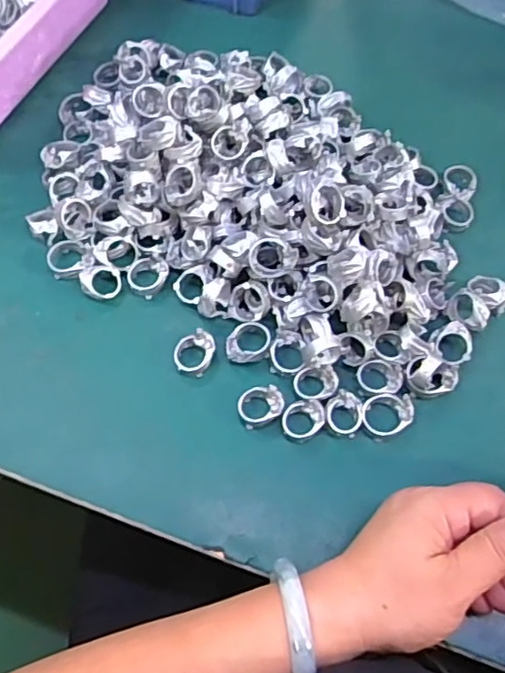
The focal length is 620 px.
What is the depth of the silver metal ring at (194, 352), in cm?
40.4
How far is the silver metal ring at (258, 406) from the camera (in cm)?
38.5
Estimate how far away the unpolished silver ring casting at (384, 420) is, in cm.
38.5
